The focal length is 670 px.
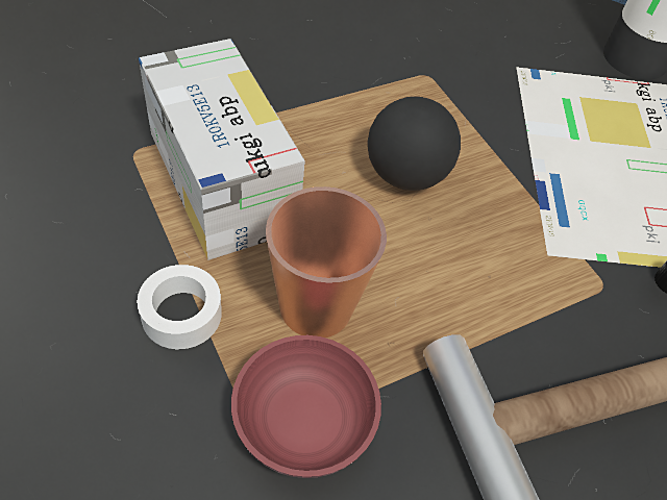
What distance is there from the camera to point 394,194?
49.4cm

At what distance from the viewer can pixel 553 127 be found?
0.555 m

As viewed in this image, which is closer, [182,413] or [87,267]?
[182,413]

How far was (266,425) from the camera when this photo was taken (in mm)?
375

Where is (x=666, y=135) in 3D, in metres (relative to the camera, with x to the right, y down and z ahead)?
(0.281, -0.096, 0.562)

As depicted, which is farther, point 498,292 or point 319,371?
point 498,292

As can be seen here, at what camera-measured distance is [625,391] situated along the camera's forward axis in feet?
1.268

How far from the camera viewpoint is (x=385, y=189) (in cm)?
49.6

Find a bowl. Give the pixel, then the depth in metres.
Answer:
(305, 406), 0.384 metres

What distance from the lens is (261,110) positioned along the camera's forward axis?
0.429m

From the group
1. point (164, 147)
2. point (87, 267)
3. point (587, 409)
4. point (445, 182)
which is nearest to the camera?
point (587, 409)

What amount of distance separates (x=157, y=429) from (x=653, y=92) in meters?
0.506

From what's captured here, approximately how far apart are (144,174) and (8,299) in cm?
12.8

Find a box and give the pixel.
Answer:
(219,143)

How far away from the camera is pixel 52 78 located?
1.749 feet

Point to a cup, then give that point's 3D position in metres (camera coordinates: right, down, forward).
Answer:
(326, 250), at (-0.004, 0.000, 0.420)

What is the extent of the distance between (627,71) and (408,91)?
20.9 cm

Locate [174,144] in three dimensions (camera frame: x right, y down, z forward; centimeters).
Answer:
(-10.1, -6.7, 42.2)

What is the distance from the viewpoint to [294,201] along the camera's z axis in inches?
15.05

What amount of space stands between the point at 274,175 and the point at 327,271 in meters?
0.073
